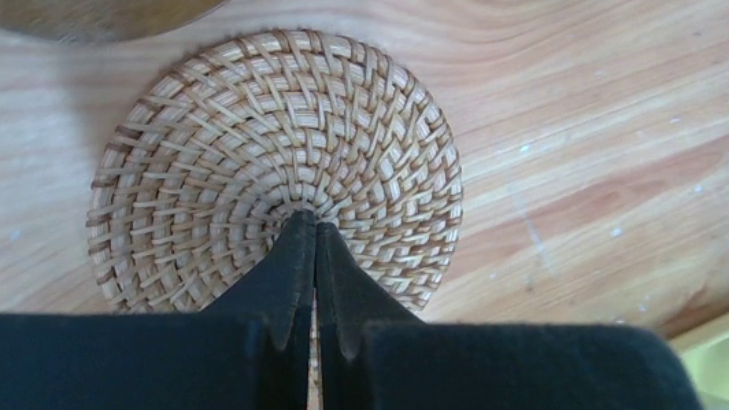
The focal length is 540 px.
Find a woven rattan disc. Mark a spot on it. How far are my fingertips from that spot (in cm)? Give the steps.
Where the fingertips would meet: pixel (314, 229), depth: about 14.9 cm
Woven rattan disc: pixel (276, 124), depth: about 14.5 cm
Ahead = object depth - fingertip depth = 14.5 - 14.9 = -0.4 cm
Right of the fingertips: about -1.0 cm
Down from the fingertips: about -2.9 cm
Straight-line distance = sqrt(ahead^2 + right^2 + down^2) = sqrt((-0.4)^2 + (-1.0)^2 + (-2.9)^2) = 3.1 cm
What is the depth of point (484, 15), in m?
0.16
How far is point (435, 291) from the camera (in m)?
0.17
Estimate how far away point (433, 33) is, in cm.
15.4
